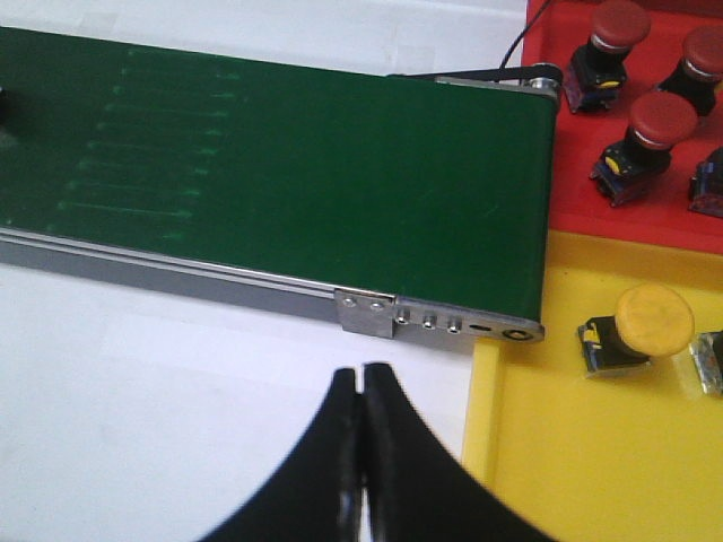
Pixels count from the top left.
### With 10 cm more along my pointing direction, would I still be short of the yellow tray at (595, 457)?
Yes

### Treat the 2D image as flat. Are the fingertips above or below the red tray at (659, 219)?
Below

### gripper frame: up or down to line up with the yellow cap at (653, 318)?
Down

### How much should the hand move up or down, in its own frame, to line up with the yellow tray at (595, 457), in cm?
Down: 15.3 cm

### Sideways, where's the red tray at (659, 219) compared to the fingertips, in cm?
Right: 20.2 cm

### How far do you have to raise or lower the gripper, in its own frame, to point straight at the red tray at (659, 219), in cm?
Down: 4.0 cm

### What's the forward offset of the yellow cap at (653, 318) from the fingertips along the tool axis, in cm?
15.7 cm

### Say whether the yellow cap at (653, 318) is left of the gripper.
No

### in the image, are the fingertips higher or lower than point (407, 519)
Higher

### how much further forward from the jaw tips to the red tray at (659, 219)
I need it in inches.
10.8 in

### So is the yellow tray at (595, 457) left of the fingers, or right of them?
Right

